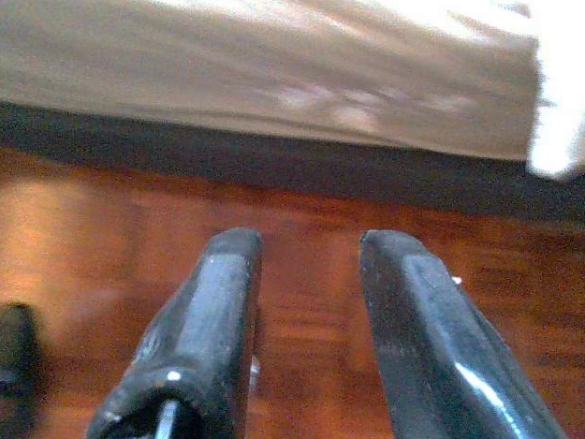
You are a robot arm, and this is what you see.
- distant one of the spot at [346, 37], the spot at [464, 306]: spot at [346, 37]
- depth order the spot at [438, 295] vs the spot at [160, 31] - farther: spot at [160, 31]
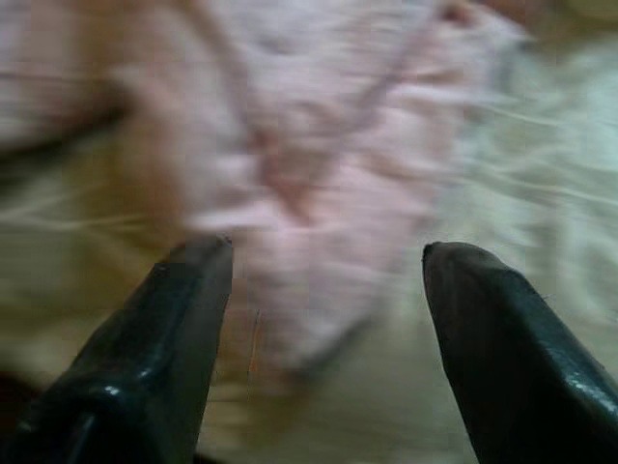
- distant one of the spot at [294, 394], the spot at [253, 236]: spot at [294, 394]
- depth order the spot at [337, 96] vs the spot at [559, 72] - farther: spot at [559, 72]
